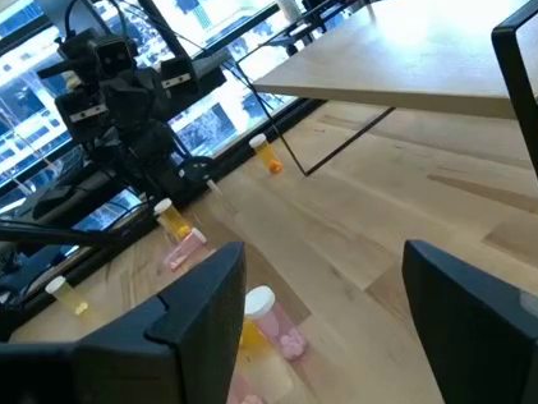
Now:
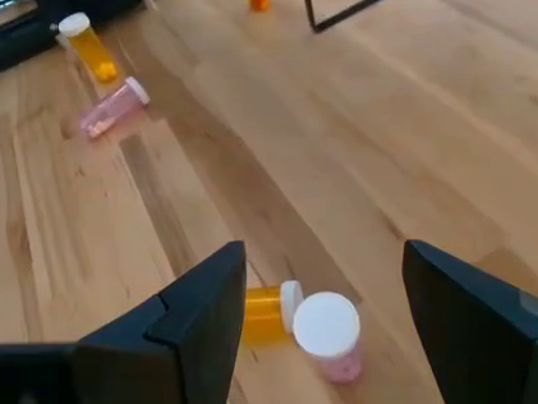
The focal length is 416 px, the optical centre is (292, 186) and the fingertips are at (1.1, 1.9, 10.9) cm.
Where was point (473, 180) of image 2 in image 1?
[385, 233]
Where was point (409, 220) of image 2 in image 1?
[346, 266]
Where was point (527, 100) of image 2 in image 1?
[425, 178]
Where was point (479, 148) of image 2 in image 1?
[392, 214]
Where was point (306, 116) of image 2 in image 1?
[295, 224]
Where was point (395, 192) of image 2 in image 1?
[340, 252]
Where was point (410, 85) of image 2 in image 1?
[357, 190]
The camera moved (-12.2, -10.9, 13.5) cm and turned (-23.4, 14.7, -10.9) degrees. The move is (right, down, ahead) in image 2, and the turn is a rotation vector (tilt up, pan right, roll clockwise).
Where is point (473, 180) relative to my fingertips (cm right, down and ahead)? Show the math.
In image 1: (385, 233)
Lens distortion: small
Corrected for the turn = (385, 233) rotated by (23.4, -14.7, 10.9) degrees = (283, 67)
Disparity in x = 283 - 473 = -190 px
Pixels from centre = 283 - 292 = -9 px
Depth = (focal length × move right - pixels from centre × move ahead) / disparity = (416 × (-12.2) - (-9) × 13.5) / (-190) = (-5075.2 - (-121.5)) / (-190) = -4953.7 / (-190) = 26.1 cm
Right of the camera = (x - centre x) × depth / focal length = (473 - 292) × 26.1 / 416 = 11.4 cm
Down from the camera = (y - centre y) × depth / focal length = (180 - 186) × 26.1 / 416 = -0.4 cm
From the fingertips = (right, down, depth) - fingertips = (11.4, -0.4, 26.1) - (1.1, 1.9, 10.9) = (10.3, -2.3, 15.2) cm
Between the fingers? no
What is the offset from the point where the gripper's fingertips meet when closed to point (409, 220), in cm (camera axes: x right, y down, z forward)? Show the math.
In image 1: (346, 266)
Lens distortion: small
Corrected for the turn = (346, 266) rotated by (23.4, -14.7, 10.9) degrees = (238, 92)
Disparity in x = 238 - 409 = -171 px
Pixels from centre = 238 - 292 = -54 px
Depth = (focal length × move right - pixels from centre × move ahead) / disparity = (416 × (-12.2) - (-54) × 13.5) / (-171) = (-5075.2 - (-729)) / (-171) = -4346.2 / (-171) = 25.4 cm
Right of the camera = (x - centre x) × depth / focal length = (409 - 292) × 25.4 / 416 = 7.1 cm
Down from the camera = (y - centre y) × depth / focal length = (220 - 186) × 25.4 / 416 = 2.1 cm
From the fingertips = (right, down, depth) - fingertips = (7.1, 2.1, 25.4) - (1.1, 1.9, 10.9) = (6.0, 0.2, 14.5) cm
Between the fingers? no
